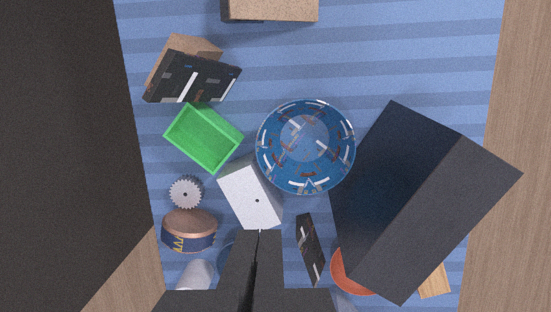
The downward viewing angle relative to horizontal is 72°.
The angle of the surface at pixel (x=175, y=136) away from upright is 0°.
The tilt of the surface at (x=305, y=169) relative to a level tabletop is 56°.
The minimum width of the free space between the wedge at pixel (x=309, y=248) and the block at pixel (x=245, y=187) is 3 centimetres.
